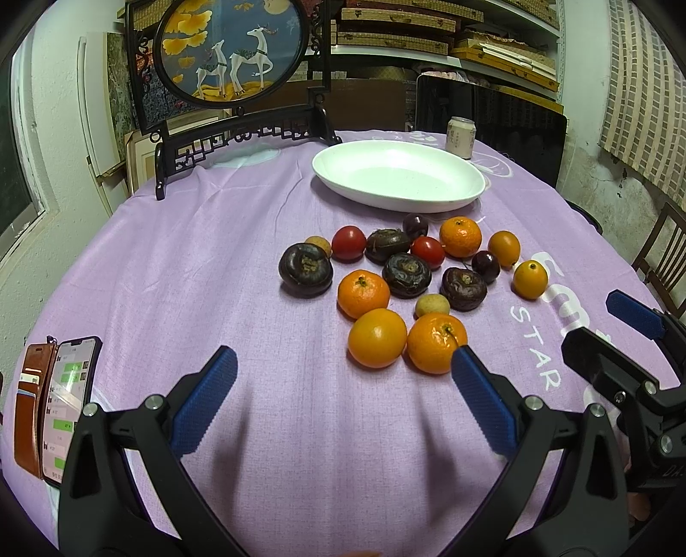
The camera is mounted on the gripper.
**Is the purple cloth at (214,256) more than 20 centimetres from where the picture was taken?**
Yes.

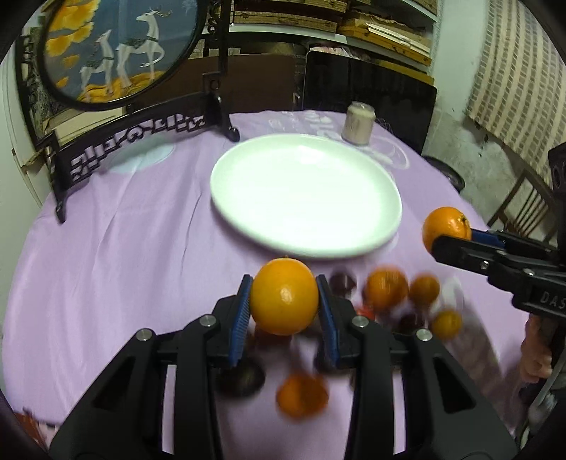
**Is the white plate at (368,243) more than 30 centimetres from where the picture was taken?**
No.

